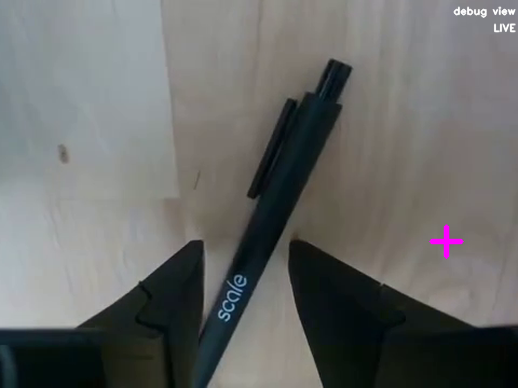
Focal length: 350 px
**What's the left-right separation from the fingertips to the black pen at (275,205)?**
right 0.6 centimeters

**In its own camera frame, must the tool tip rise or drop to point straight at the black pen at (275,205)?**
up

